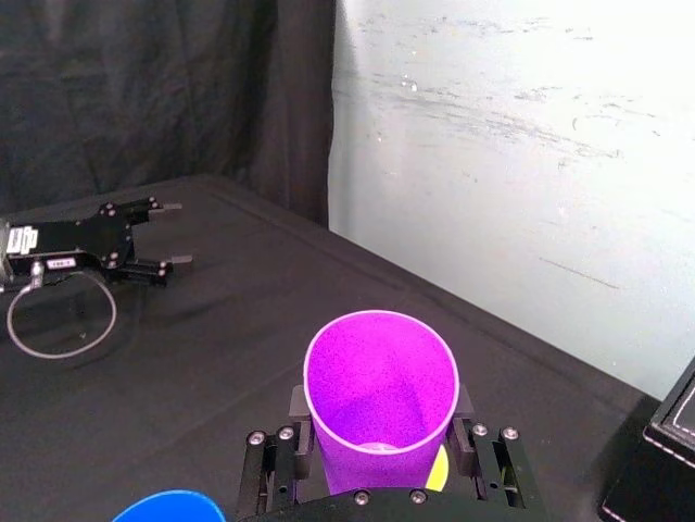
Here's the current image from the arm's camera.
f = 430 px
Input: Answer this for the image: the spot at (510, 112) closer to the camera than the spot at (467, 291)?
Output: yep
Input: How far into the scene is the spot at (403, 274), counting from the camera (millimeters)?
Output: 560 millimeters
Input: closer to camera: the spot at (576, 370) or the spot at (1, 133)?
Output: the spot at (576, 370)
